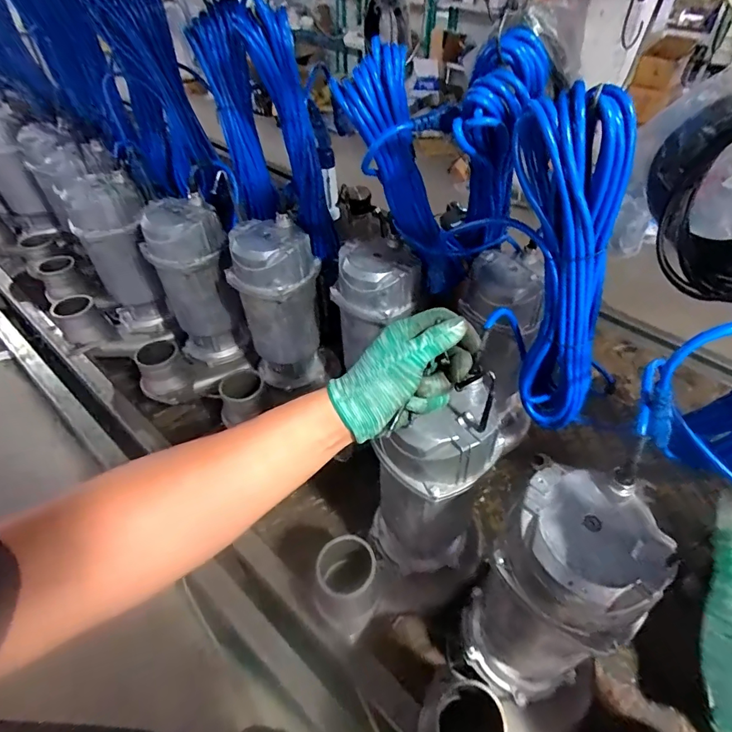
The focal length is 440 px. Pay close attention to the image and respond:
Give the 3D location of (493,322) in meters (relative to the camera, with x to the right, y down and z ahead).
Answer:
(0.134, -0.046, 0.437)

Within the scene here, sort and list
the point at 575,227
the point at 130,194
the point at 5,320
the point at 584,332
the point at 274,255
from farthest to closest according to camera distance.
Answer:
1. the point at 5,320
2. the point at 130,194
3. the point at 274,255
4. the point at 584,332
5. the point at 575,227

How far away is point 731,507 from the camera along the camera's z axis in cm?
24.1

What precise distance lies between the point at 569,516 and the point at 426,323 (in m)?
0.206

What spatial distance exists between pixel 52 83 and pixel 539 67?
1534 millimetres

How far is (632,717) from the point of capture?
58.3 cm

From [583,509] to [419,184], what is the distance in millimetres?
414

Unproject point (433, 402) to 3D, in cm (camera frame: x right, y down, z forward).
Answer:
(6.6, 3.3, 40.6)

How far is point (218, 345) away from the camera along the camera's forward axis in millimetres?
940

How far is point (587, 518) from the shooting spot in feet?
1.173

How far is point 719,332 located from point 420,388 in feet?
0.763

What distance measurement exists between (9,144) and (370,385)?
4.067 ft

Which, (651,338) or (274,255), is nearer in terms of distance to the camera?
(274,255)

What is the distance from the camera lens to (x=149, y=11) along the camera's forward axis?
0.693 m

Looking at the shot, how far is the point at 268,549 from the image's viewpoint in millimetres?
755

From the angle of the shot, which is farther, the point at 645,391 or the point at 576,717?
the point at 576,717

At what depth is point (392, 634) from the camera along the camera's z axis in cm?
63.3

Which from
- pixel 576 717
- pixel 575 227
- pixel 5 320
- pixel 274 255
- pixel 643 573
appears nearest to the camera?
pixel 643 573

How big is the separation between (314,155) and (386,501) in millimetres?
519

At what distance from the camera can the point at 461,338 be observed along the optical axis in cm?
38.9

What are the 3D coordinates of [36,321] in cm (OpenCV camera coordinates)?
(-82.6, -12.0, 120.0)

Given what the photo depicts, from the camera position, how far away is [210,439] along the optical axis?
0.385 metres

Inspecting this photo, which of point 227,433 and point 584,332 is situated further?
point 584,332
